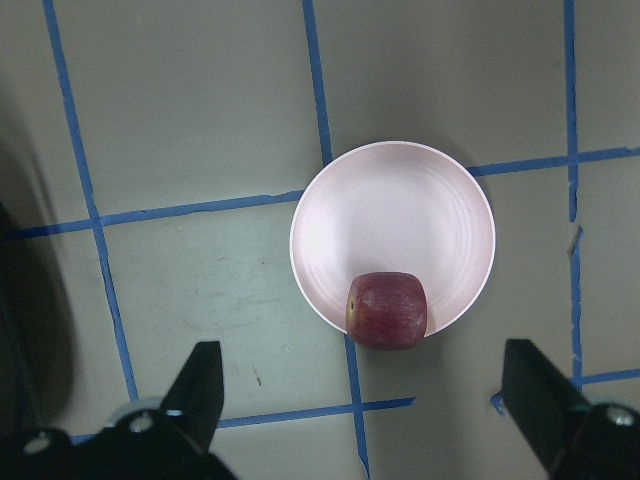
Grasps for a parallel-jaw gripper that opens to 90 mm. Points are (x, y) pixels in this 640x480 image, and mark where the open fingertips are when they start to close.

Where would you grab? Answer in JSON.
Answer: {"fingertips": [[336, 308], [432, 311]]}

